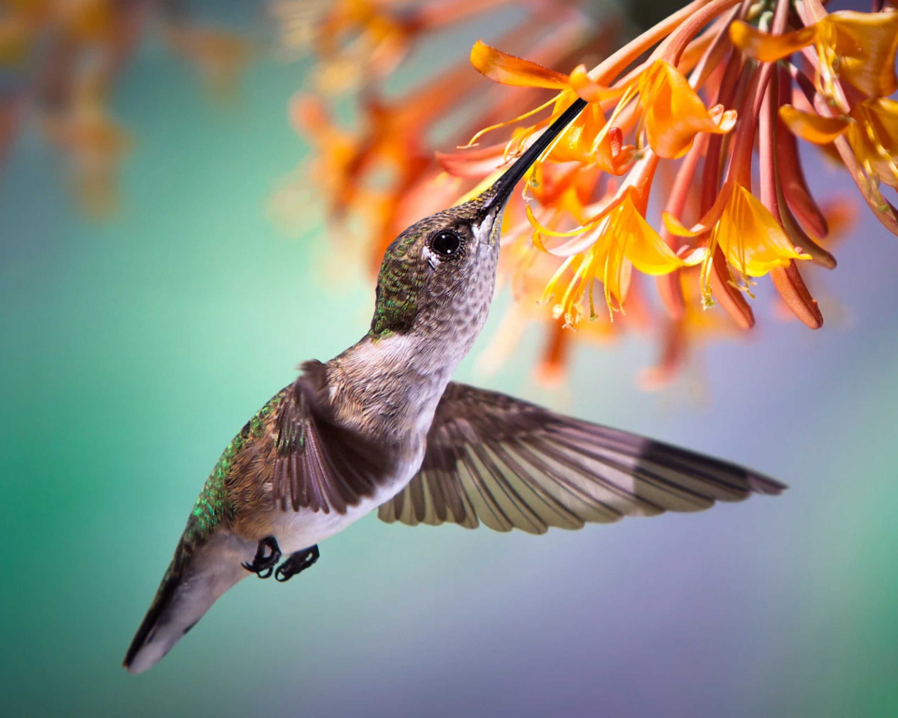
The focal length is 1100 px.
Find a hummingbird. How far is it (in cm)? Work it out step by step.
Position in the image: (415, 436)
Edge pixels: (127, 651), (765, 476)
Size in pixels = sqrt((765 - 127)^2 + (651 - 476)^2) = 662 px
Physical size ≈ 8.1 cm
Distance from the camera = focal length * physical size / size in pixels = 1100 * 8.1 / 662 = 13.5 cm
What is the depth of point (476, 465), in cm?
15.1
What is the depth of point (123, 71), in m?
0.185
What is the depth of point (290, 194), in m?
0.188
